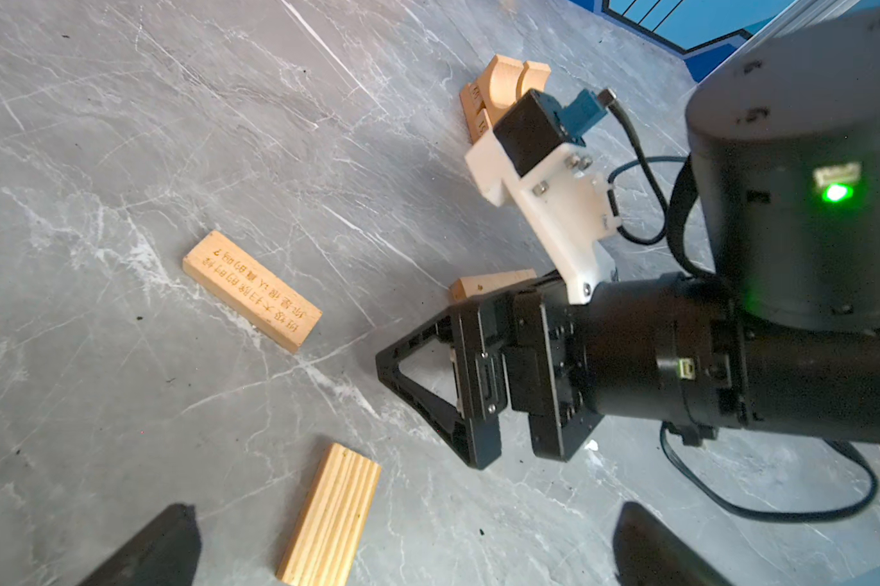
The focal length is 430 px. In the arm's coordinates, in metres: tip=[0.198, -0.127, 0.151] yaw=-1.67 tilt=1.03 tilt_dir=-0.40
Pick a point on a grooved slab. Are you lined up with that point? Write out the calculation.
Grooved slab: pixel (331, 524)
Going straight down, the gripper lands at: (270, 531)
Offset right in the picture ≈ 0.026 m
Offset up in the picture ≈ 0.003 m
Picture right, in the arm's axes = (cos(yaw), sin(yaw)) = (cos(-1.67), sin(-1.67)) = (-0.099, -0.995)
Picture up, in the arm's axes = (-sin(yaw), cos(yaw)) = (0.995, -0.099)
Move = offset right * picture right + offset up * picture up = 0.026 * (-0.099, -0.995) + 0.003 * (0.995, -0.099) = (0.000, -0.026) m
New position = tip + move = (0.198, -0.127) + (0.000, -0.026) = (0.198, -0.153) m
Length of the move = sqrt(0.000^2 + (-0.026)^2) = 0.026 m
Lined up (within 0.02 m)? 0.026 >= 0.02, so no
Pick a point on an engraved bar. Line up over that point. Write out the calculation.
Engraved bar: pixel (251, 291)
Going straight down, the gripper lands at: (270, 531)
Offset right in the picture ≈ -0.028 m
Offset up in the picture ≈ 0.109 m
Picture right, in the arm's axes = (cos(yaw), sin(yaw)) = (cos(-1.67), sin(-1.67)) = (-0.099, -0.995)
Picture up, in the arm's axes = (-sin(yaw), cos(yaw)) = (0.995, -0.099)
Move = offset right * picture right + offset up * picture up = -0.028 * (-0.099, -0.995) + 0.109 * (0.995, -0.099) = (0.111, 0.017) m
New position = tip + move = (0.198, -0.127) + (0.111, 0.017) = (0.309, -0.110) m
Length of the move = sqrt(0.111^2 + 0.017^2) = 0.112 m
Lined up to begin with (within 0.02 m)? 0.112 >= 0.02, so no
